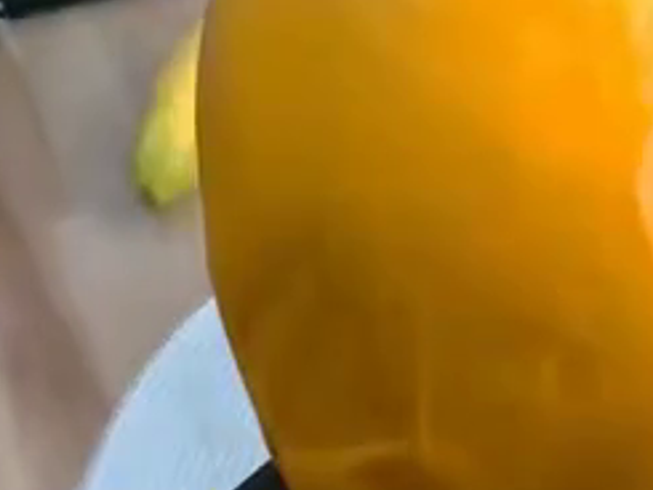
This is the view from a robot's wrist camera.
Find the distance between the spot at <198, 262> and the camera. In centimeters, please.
About 45.4 centimeters.
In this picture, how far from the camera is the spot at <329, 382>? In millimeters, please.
About 83 millimeters.
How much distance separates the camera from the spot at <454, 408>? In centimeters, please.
About 7.6 centimeters.
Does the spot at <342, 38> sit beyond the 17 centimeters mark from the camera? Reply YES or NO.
NO.
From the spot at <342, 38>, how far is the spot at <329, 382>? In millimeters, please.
About 32 millimeters.
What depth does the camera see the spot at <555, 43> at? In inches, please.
About 3.0 inches.
